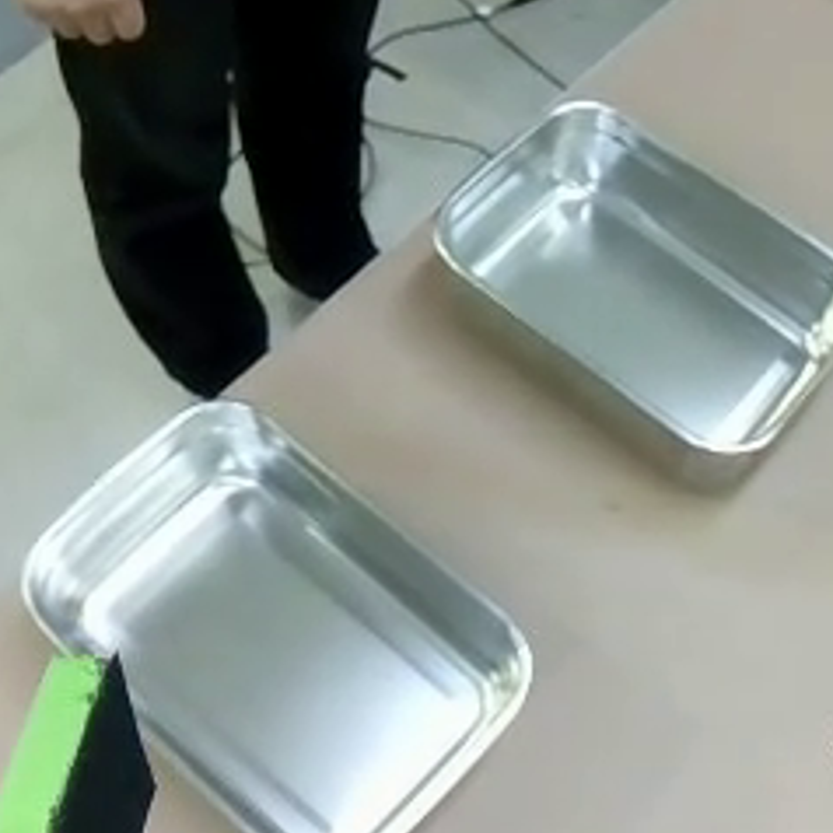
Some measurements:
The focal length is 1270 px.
longest dimension the container near (663, 299) 7.3 in.
